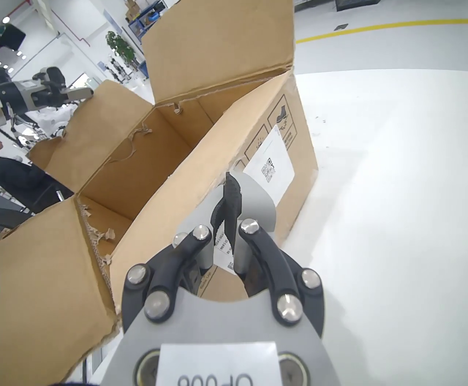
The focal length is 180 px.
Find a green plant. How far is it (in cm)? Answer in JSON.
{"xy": [114, 40], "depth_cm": 442.1}
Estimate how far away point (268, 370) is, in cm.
4.3
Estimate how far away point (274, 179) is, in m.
0.178
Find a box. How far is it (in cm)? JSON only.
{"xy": [140, 164], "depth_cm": 34.5}
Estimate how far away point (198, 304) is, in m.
0.058
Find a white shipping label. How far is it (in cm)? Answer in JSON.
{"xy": [270, 166], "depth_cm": 16.9}
